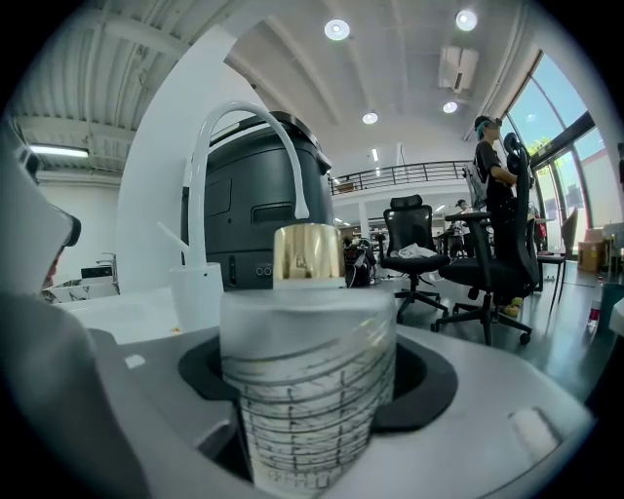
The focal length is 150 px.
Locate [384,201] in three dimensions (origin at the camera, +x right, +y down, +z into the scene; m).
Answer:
(2.544, -1.710, 4.695)

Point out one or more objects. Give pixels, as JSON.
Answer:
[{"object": "bottle", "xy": [307, 391]}]

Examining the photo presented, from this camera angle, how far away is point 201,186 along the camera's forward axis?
0.113m

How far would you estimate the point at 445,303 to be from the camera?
3.385 ft

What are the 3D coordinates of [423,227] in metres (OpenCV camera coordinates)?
(1.085, -0.220, 1.221)

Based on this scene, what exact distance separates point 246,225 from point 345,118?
20.111ft

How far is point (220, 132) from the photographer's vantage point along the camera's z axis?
0.358m

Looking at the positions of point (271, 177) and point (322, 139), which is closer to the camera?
point (271, 177)

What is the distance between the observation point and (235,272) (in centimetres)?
41.1

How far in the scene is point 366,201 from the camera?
15.814ft

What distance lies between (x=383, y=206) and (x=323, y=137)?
140.25 inches

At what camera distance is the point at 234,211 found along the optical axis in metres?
0.408

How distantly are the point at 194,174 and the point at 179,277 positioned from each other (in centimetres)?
9.8

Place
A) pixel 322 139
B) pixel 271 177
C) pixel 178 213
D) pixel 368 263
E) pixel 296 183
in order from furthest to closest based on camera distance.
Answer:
pixel 322 139
pixel 368 263
pixel 178 213
pixel 271 177
pixel 296 183

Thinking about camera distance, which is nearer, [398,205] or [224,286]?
[224,286]

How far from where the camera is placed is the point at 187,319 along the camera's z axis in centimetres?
10.6

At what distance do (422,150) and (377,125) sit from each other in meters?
1.786

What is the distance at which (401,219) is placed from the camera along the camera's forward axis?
1380mm
